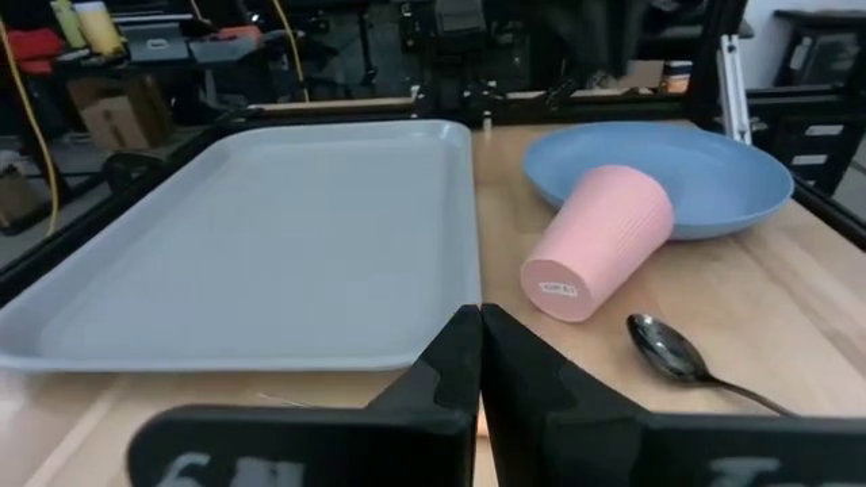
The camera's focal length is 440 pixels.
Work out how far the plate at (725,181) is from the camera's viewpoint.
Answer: ~431 millimeters.
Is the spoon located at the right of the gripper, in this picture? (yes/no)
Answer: Yes.
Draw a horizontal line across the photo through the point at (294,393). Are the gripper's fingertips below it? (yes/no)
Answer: No.
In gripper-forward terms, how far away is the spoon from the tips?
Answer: ~130 millimeters.
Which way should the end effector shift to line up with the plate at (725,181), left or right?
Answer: Right.
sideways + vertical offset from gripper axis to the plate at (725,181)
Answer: Right: 275 millimeters / down: 30 millimeters.
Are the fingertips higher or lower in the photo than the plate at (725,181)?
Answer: Lower.
